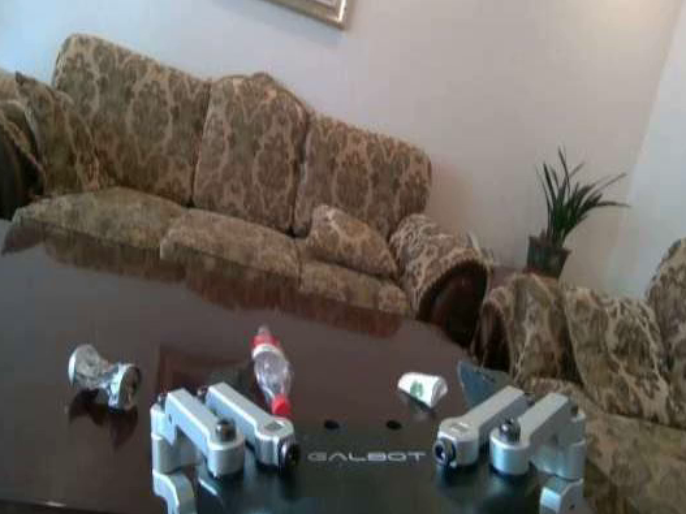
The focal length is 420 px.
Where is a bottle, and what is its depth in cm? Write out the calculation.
Pixel: (272, 370)
Endpoints: (255, 336), (291, 410)
Size in pixels = sqrt((291 - 255)**2 + (410 - 336)**2) = 82 px
Actual size ~ 15.5 cm
Distance = focal length * actual size / size in pixels = 420 * 15.5 / 82 = 79.4 cm
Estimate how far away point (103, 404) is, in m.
0.71
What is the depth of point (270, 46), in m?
2.58
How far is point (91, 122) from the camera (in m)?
2.17
